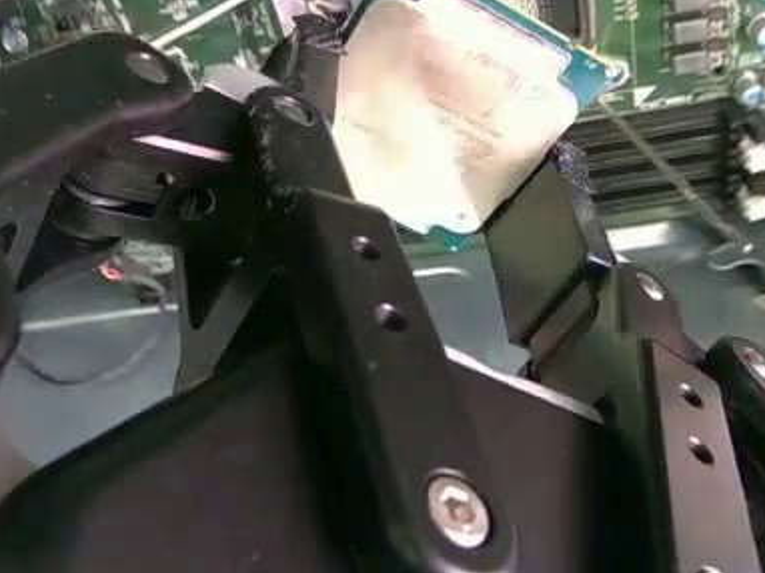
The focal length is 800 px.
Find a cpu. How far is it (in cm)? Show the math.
Pixel: (449, 105)
Edges: (341, 48), (539, 162)
Size in the image = sqrt((539 - 341)^2 + (162 - 48)^2) = 228 px
Real size: about 4.2 cm
Distance from the camera = focal length * real size / size in the image = 800 * 4.2 / 228 = 14.7 cm
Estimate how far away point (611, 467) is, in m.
0.086
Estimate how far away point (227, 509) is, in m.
0.061
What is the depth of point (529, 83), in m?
0.137
